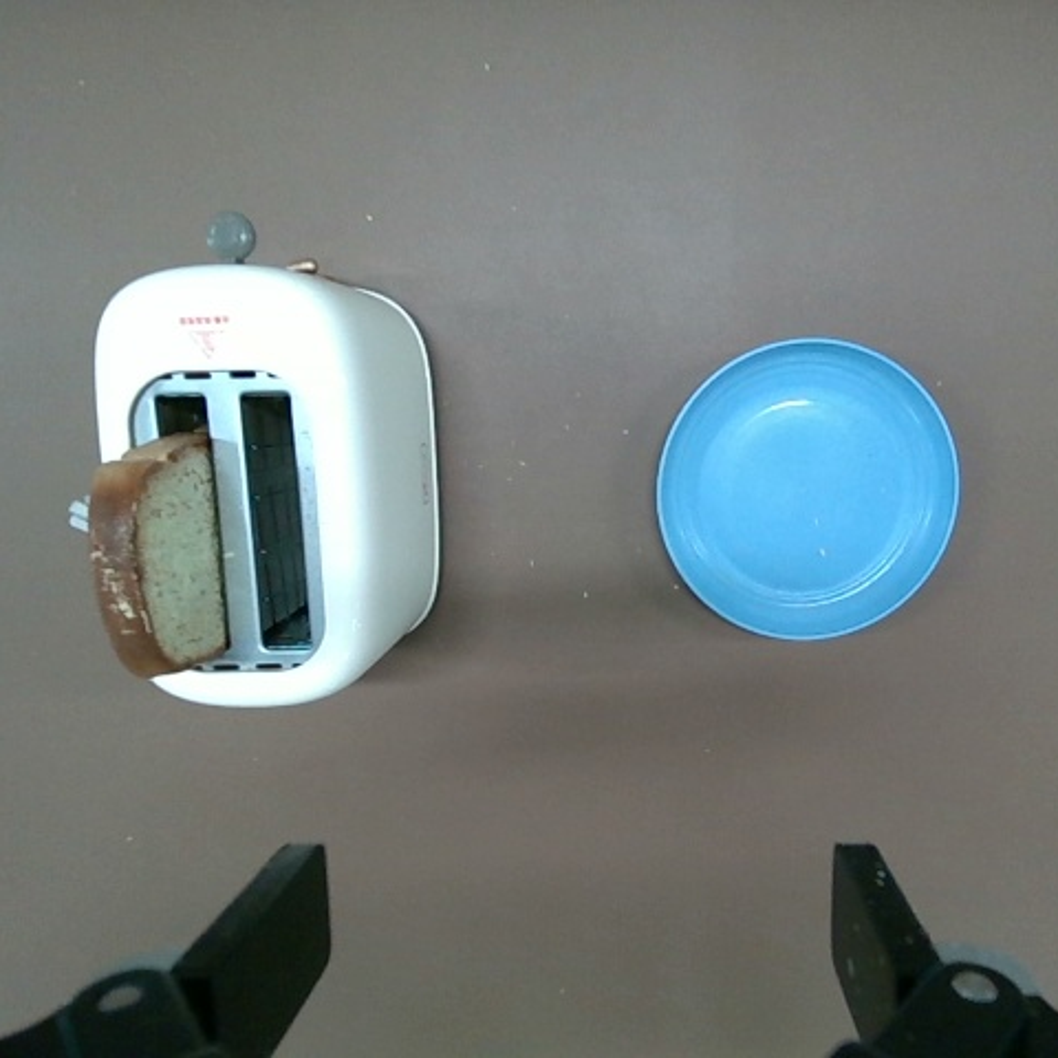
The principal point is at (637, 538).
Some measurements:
Compute the position of the slice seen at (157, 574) relative to the camera in mm. Axis convention: x forward, y left, z up.
371, 210, -16
The camera defines the axes x forward, y left, z up. What's the position of the toaster relative to it in mm?
408, 162, 81
